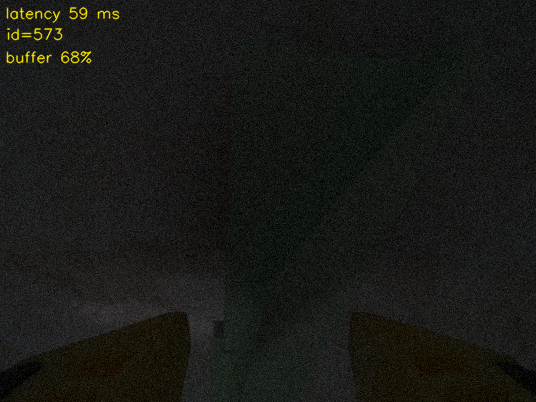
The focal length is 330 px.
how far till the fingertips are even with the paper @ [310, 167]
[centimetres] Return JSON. {"value_cm": 3}
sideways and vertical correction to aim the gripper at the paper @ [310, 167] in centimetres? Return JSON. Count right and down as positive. {"right_cm": 1, "down_cm": -4}
